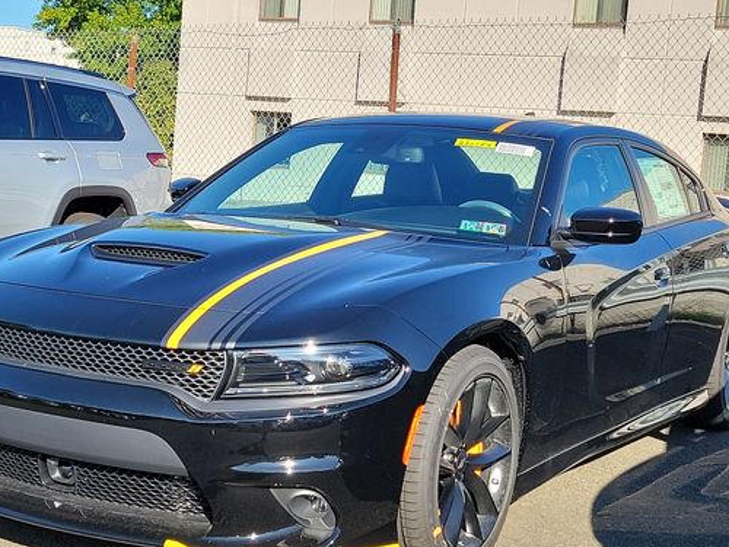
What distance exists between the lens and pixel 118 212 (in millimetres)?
8624

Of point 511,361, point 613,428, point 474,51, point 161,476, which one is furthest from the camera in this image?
point 474,51

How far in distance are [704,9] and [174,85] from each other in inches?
451

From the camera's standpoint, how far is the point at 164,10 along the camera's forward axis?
50.1 metres

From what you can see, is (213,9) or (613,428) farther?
(213,9)

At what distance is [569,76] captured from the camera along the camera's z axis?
22.3 meters

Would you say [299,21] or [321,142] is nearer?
[321,142]

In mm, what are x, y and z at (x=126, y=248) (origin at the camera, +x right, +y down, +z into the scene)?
(-795, -83, 4003)

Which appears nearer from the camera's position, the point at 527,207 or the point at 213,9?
the point at 527,207

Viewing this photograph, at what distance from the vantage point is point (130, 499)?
11.2ft

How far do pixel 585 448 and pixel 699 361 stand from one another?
1.21 metres

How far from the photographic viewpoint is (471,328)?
3.74m

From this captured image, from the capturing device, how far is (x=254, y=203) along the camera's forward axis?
5.02 meters

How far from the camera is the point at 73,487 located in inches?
137

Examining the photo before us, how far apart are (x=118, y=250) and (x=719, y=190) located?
18.5m

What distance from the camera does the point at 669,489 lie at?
517 centimetres

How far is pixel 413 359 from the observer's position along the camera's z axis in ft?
11.4

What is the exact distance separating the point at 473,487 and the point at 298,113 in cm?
2116

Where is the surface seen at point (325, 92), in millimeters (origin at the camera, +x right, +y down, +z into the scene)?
(-776, -3624, 24247)

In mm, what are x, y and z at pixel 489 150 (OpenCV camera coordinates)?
(503, -494, 4895)

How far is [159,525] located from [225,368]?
483mm

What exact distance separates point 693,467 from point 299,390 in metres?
2.87

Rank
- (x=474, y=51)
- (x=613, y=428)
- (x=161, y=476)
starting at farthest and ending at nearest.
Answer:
(x=474, y=51) → (x=613, y=428) → (x=161, y=476)
